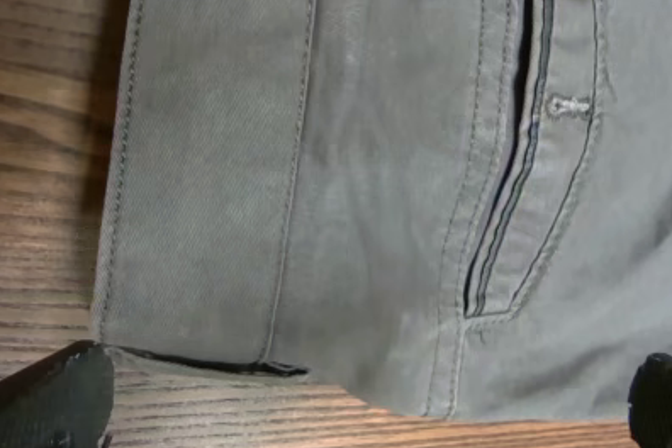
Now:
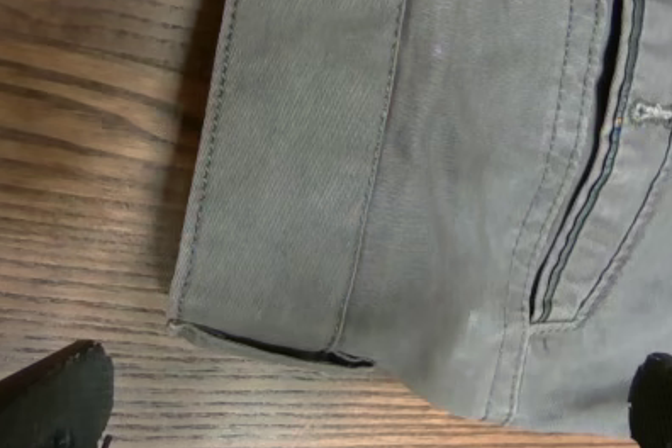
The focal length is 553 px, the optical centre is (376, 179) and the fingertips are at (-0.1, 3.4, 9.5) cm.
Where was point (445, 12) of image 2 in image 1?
[355, 19]
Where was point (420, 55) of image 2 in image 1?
[332, 63]
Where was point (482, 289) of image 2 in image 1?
[413, 289]
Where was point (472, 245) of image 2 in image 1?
[400, 247]
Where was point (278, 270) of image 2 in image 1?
[200, 287]
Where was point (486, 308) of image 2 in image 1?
[418, 306]
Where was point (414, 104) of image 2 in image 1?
[329, 112]
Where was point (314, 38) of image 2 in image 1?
[222, 52]
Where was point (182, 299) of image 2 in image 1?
[103, 323]
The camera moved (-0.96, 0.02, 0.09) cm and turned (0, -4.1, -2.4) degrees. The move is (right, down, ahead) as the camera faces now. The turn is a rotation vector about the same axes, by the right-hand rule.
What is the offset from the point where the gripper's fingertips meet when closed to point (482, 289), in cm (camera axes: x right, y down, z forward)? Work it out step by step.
Match in image 1: (413, 289)
Lens distortion: small
With the camera's turn undone = (413, 289) rotated by (0, 4.1, 2.4) degrees = (448, 292)
Parallax in x = 448 - 482 = -34 px
Pixels from centre = 448 - 376 = 72 px
Depth = (focal length * move right - pixels from centre * move ahead) / parallax = (553 * (-0.96) - 72 * 0.09) / (-34) = (-530.88 - 6.48) / (-34) = -537.36 / (-34) = 15.8 cm
Right of the camera = (x - centre x) * depth / focal length = (482 - 376) * 15.8 / 553 = 3.0 cm
Down from the camera = (y - centre y) * depth / focal length = (289 - 179) * 15.8 / 553 = 3.1 cm
From the fingertips = (right, down, depth) - fingertips = (3.0, 3.1, 15.8) - (-0.1, 3.4, 9.5) = (3.1, -0.3, 6.3) cm
Is that point where the fingertips would close? no
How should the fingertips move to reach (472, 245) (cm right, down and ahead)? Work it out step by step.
Match in image 1: (400, 247)
Lens distortion: small
With the camera's turn undone = (400, 247) rotated by (0, 4.1, 2.4) degrees = (437, 249)
Parallax in x = 437 - 472 = -35 px
Pixels from centre = 437 - 376 = 61 px
Depth = (focal length * move right - pixels from centre * move ahead) / parallax = (553 * (-0.96) - 61 * 0.09) / (-35) = (-530.88 - 5.49) / (-35) = -536.37 / (-35) = 15.3 cm
Right of the camera = (x - centre x) * depth / focal length = (472 - 376) * 15.3 / 553 = 2.7 cm
Down from the camera = (y - centre y) * depth / focal length = (245 - 179) * 15.3 / 553 = 1.8 cm
From the fingertips = (right, down, depth) - fingertips = (2.7, 1.8, 15.3) - (-0.1, 3.4, 9.5) = (2.8, -1.6, 5.8) cm
Is that point where the fingertips would close? no
